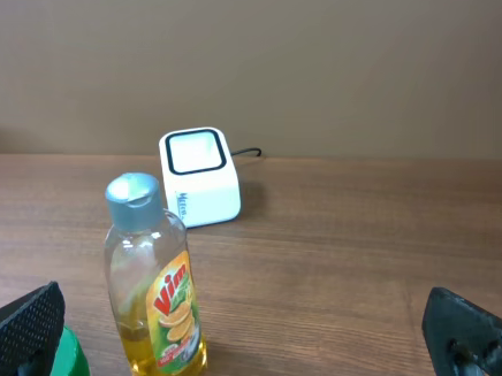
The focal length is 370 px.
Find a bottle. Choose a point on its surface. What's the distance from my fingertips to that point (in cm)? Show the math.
Where the fingertips would meet: at (243, 305), depth ≈ 9.5 cm
Bottle: at (146, 250), depth ≈ 22.9 cm
Forward = object depth - fingertip depth = 22.9 - 9.5 = 13.4 cm
Right of the fingertips ≈ -5.9 cm
Down from the fingertips ≈ 1.5 cm
Total distance = √(forward² + right² + down²) = √(13.4² + (-5.9)² + 1.5²) = 14.7 cm
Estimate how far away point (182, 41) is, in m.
0.586
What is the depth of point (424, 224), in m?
0.436
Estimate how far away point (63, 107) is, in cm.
68.1
